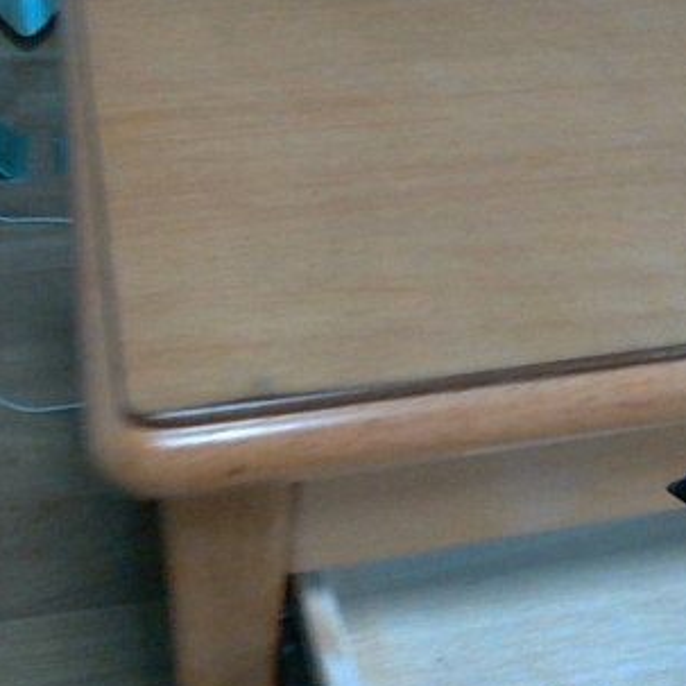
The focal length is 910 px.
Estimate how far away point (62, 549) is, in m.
0.795
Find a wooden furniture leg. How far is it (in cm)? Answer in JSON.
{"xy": [227, 542], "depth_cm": 28.0}
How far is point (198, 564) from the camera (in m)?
0.285
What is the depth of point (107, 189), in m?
0.310
